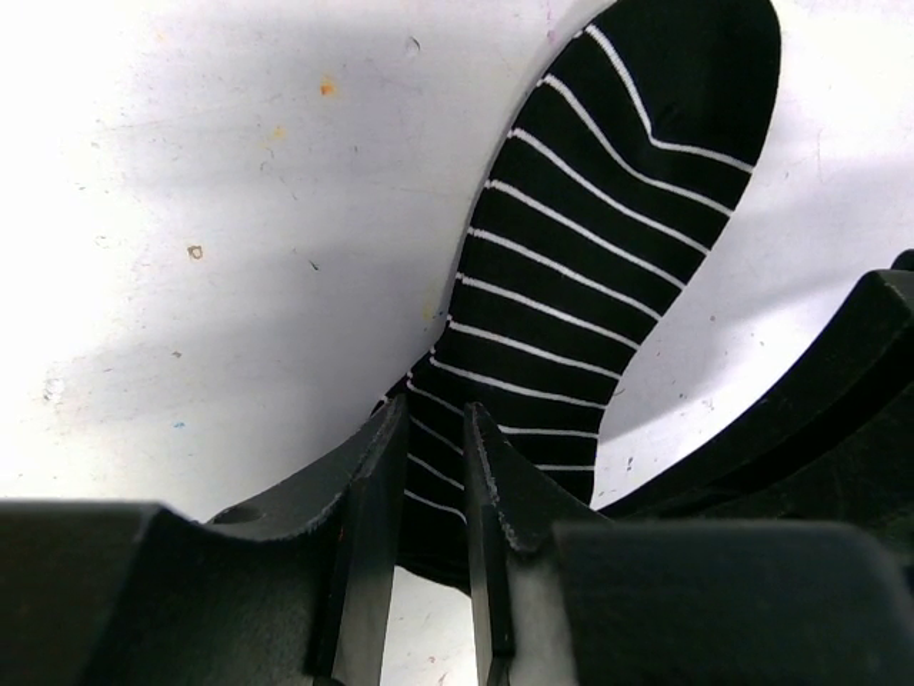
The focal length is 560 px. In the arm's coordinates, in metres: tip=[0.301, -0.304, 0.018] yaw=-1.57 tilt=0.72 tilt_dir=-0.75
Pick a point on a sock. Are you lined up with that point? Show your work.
Sock: at (620, 172)
Going straight down, the gripper lands at: (424, 405)
Gap right in the picture ~ 0.059 m
Gap up in the picture ~ 0.060 m
Picture right, in the arm's axes = (cos(yaw), sin(yaw)) = (cos(-1.57), sin(-1.57)) = (0.001, -1.000)
Picture up, in the arm's axes = (-sin(yaw), cos(yaw)) = (1.000, 0.001)
Move = gap right * picture right + gap up * picture up = 0.059 * (0.001, -1.000) + 0.060 * (1.000, 0.001) = (0.060, -0.059) m
Target = tip + move = (0.301, -0.304) + (0.060, -0.059) = (0.361, -0.363) m
Distance to move = sqrt(0.060**2 + (-0.059)**2) = 0.084 m
Lined up (within 0.02 m)? 0.084 >= 0.02, so no
